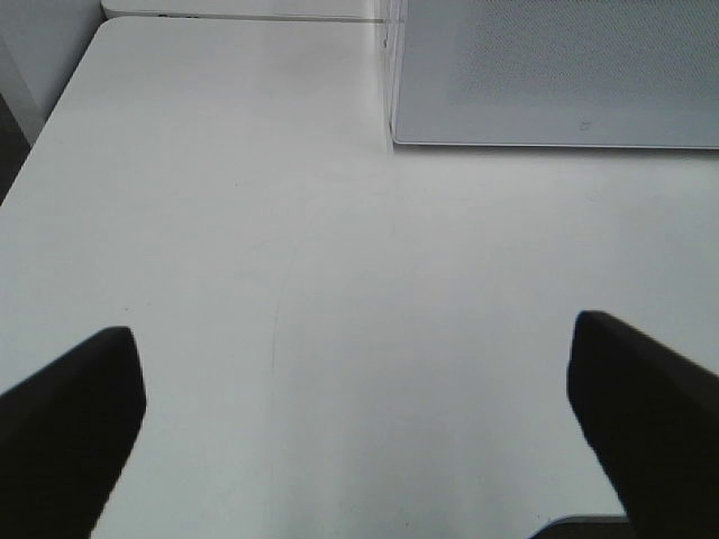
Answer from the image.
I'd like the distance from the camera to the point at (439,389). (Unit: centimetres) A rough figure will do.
37 cm.
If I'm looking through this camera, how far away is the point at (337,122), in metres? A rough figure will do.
0.56 m.
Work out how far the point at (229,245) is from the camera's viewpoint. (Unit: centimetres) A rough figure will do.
45 cm.
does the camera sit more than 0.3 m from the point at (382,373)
Yep.
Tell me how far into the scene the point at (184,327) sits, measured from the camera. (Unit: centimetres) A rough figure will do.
39 cm.
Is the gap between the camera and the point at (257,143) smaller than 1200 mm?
Yep.
